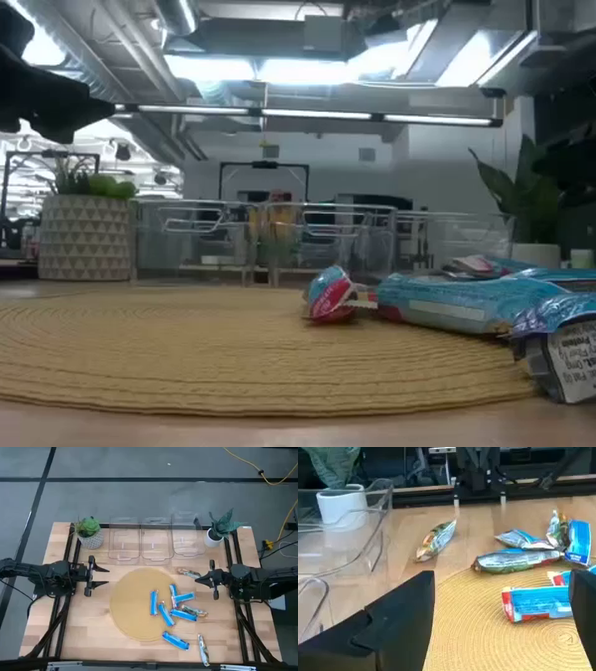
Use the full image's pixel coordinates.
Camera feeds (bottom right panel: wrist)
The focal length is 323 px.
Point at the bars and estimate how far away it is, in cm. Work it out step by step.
Location: (541, 561)
Opposite edges: (473, 564), (562, 556)
Size in the image = sqrt((562 - 473)^2 + (564 - 556)^2) = 89 px
Real size: about 12.6 cm
Depth = focal length * real size / size in the image = 323 * 12.6 / 89 = 45.7 cm
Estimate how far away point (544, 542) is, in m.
0.454
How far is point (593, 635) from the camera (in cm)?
8.7
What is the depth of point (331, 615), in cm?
39.2
